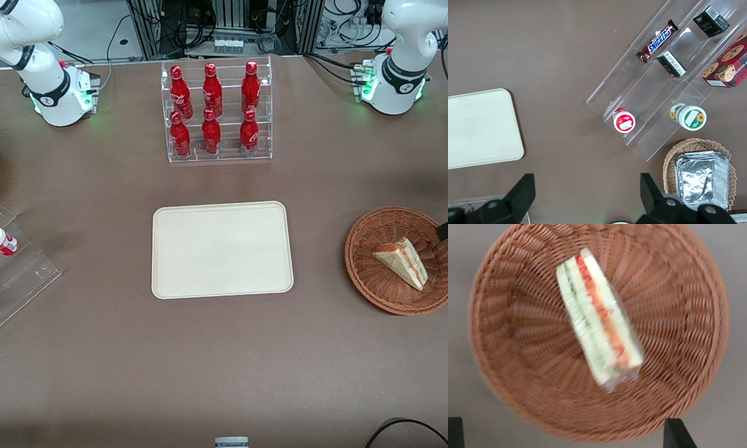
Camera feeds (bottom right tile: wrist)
* **the basket at [511, 363] distance to camera:** 42.5 centimeters
* **the sandwich at [598, 319] distance to camera:** 33.7 centimeters
* **point [582, 433] distance to camera:** 42.4 centimeters
* **point [556, 294] distance to camera:** 40.7 centimeters
* **point [736, 339] distance to camera:** 43.9 centimeters
